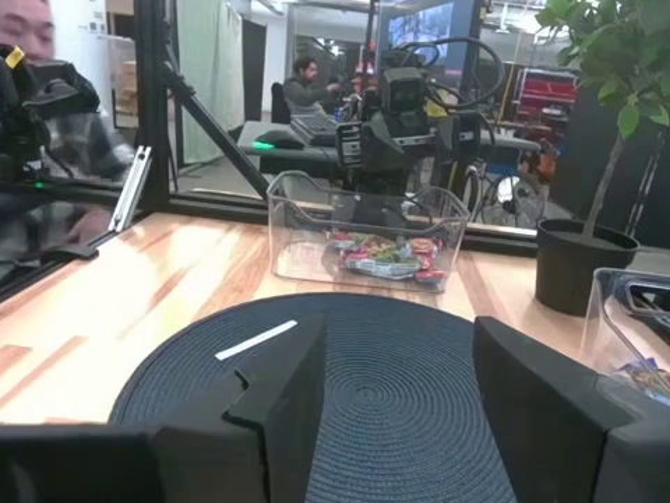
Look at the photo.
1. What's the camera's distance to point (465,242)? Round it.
It's 76cm away.
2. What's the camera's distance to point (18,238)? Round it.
It's 61cm away.
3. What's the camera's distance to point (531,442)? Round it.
It's 8cm away.
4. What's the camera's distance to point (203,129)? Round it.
It's 75cm away.
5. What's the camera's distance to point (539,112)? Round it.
It's 411cm away.
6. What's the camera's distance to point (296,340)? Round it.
It's 9cm away.
